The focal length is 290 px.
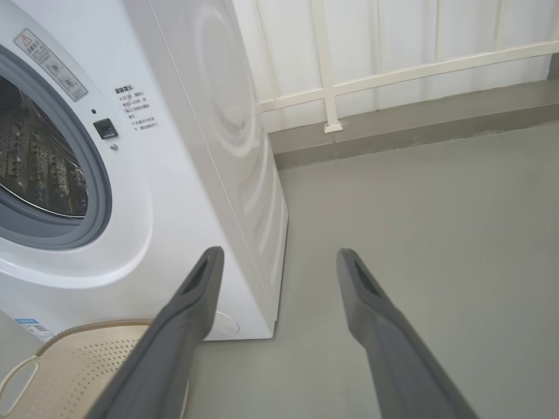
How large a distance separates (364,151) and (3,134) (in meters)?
0.99

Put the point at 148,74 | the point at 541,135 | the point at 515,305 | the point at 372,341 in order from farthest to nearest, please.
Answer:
the point at 541,135, the point at 515,305, the point at 148,74, the point at 372,341

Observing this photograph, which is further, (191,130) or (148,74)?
(191,130)

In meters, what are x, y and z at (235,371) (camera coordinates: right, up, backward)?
(-0.082, -0.301, -0.528)

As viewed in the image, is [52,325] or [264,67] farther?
[264,67]

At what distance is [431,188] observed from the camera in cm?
82.0

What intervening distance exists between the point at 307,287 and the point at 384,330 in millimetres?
590

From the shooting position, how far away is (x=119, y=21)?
249 mm

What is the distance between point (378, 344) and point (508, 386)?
507mm

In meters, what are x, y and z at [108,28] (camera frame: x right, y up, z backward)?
(-0.158, 0.167, -0.253)

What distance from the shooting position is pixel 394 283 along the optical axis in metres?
0.60

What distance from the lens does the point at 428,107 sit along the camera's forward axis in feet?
3.59

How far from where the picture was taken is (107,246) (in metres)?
0.45

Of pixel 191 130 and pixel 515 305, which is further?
pixel 515 305

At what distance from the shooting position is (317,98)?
107.3 centimetres

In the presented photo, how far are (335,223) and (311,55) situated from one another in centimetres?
62.8

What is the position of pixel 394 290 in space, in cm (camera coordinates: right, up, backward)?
(23.2, -16.4, -58.7)

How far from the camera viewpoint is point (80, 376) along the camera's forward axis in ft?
1.78

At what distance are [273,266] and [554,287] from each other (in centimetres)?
51.4

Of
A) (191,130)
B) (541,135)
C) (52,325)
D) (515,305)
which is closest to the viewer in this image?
(191,130)

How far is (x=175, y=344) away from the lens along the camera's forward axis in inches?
2.60

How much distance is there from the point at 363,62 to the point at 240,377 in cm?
104.1

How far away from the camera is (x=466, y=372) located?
0.44 meters
